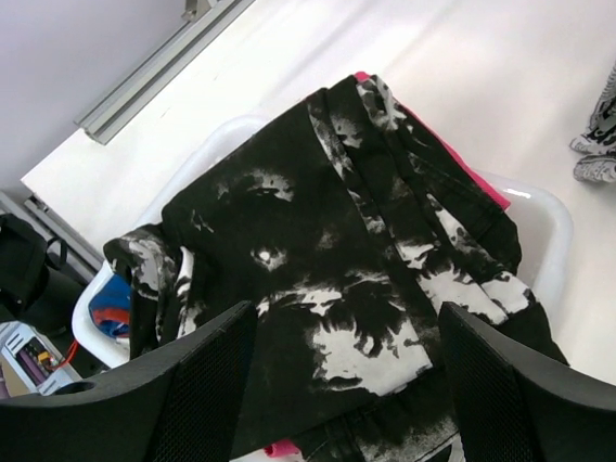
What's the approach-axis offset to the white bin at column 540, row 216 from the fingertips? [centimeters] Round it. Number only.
14
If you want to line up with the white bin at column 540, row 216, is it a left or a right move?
right
